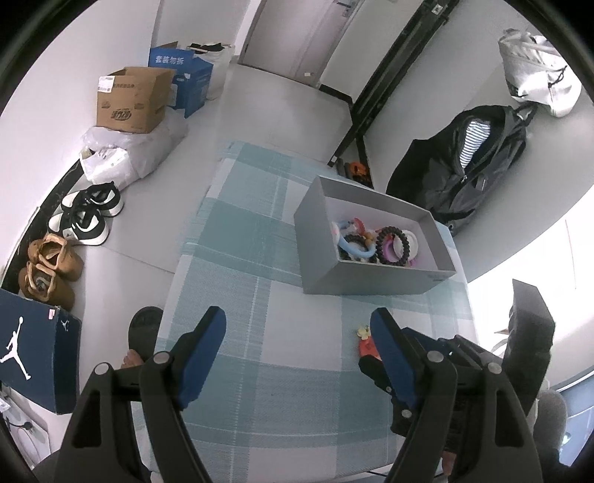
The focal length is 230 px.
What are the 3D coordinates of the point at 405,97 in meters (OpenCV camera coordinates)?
(0.587, -0.842, 0.924)

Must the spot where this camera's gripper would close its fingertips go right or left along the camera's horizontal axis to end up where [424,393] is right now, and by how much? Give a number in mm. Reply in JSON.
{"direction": "right", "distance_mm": 42}

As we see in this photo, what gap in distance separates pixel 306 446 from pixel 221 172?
11.43 inches

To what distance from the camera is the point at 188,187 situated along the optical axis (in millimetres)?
728

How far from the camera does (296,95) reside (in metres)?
1.57

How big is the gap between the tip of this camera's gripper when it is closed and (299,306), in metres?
0.07

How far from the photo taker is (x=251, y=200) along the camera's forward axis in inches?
9.56

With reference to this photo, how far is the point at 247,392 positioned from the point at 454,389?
5.61 inches

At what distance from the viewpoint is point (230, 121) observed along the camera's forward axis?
3.373 ft

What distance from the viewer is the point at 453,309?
287mm

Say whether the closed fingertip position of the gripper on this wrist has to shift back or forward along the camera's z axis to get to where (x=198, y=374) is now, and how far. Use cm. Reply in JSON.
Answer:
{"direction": "back", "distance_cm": 5.9}

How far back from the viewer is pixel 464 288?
0.33 metres

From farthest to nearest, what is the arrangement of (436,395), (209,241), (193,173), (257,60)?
(257,60) > (193,173) > (209,241) > (436,395)

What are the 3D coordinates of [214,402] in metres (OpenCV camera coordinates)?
(-0.060, 0.108, 0.132)

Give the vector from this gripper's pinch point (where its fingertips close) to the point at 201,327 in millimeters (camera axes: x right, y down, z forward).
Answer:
(-41, -3, -42)

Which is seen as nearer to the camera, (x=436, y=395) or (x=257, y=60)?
(x=436, y=395)

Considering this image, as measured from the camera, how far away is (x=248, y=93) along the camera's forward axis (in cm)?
129.6

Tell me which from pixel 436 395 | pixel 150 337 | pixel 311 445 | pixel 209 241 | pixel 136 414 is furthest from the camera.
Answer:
pixel 150 337

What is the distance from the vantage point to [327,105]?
5.503 ft

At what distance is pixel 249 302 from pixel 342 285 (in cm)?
8.4

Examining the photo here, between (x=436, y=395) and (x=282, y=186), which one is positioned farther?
(x=282, y=186)

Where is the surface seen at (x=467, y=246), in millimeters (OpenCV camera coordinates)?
(437, -18, 466)

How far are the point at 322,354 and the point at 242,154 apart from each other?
25.6 centimetres

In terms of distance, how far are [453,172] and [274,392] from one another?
52.2 centimetres

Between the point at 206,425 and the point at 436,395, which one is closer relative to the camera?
the point at 436,395

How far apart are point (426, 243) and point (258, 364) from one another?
0.846 ft

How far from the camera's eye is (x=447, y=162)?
0.39 m
